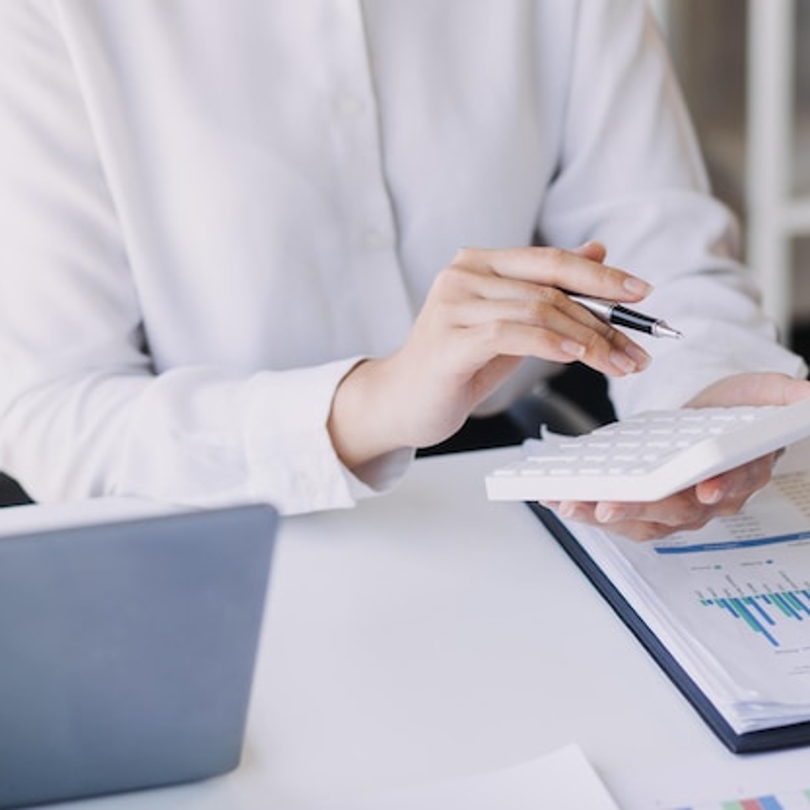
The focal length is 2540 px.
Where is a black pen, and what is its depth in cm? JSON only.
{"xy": [626, 317], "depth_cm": 118.0}
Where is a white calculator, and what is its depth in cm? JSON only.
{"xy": [669, 447], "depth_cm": 110.0}
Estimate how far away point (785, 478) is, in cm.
127.2
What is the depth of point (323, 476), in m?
1.256
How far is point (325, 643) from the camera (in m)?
1.131
